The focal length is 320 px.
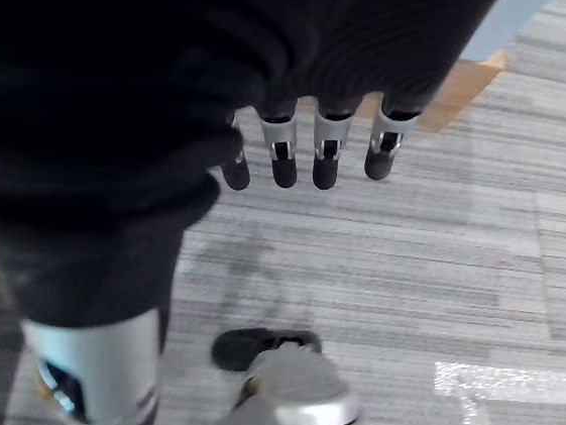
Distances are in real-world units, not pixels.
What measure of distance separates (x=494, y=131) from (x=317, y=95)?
754 millimetres

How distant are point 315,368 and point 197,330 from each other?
33.6 centimetres

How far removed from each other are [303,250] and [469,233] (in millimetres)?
326

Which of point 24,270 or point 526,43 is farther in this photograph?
point 526,43

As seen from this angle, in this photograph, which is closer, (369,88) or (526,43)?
(369,88)

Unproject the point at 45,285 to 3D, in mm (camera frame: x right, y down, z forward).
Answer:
(-45, 14, 61)

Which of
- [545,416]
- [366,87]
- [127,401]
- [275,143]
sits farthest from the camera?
[545,416]

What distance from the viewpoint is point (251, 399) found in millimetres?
226

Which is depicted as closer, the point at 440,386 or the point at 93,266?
the point at 93,266

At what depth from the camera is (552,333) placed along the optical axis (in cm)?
58.4

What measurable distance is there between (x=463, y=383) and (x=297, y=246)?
37.3 cm

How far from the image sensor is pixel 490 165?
0.655 m

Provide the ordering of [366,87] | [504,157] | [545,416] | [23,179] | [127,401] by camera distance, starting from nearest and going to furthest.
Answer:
[23,179], [366,87], [127,401], [545,416], [504,157]

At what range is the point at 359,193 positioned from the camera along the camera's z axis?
61.9cm

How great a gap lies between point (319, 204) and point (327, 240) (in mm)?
71

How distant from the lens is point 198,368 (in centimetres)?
51.7

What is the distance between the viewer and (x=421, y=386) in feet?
1.778

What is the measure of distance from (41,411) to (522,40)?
3.878 feet

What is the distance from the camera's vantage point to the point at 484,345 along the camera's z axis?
0.571 m

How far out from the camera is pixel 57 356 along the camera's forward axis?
0.100 meters

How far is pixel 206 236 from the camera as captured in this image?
573 mm

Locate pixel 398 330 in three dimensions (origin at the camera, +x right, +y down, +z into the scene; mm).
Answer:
(205, 212, 566)

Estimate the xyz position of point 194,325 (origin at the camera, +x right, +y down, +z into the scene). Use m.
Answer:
(-0.151, 0.191, 0.533)
